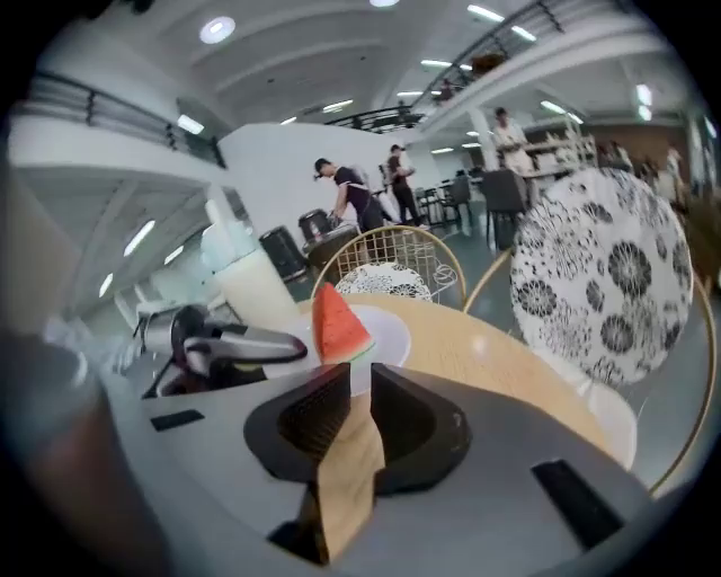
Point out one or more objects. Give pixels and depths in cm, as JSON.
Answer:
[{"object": "wedge", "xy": [335, 326], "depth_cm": 15.0}, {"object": "plate", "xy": [394, 333], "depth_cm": 16.7}]

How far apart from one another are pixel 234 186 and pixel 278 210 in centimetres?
120.9

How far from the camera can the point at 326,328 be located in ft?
0.483

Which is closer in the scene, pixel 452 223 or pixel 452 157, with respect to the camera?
pixel 452 223

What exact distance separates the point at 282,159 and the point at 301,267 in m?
2.371

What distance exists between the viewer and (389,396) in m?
0.083

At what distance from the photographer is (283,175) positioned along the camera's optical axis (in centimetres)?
304.0

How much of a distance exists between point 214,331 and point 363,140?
14.637ft

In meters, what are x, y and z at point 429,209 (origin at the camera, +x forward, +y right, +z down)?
(3.055, 1.359, -1.445)

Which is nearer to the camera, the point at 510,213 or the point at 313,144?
the point at 510,213

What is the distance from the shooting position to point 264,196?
309.5 cm

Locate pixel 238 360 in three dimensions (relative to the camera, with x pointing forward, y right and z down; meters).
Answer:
(0.118, -0.102, 0.065)

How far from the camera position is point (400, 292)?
1.728 feet

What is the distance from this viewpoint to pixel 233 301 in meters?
0.199

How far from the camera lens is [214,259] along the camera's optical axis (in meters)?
0.175

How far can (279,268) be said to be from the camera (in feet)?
10.104

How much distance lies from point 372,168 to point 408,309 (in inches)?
159.32

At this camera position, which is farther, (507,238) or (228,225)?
(507,238)
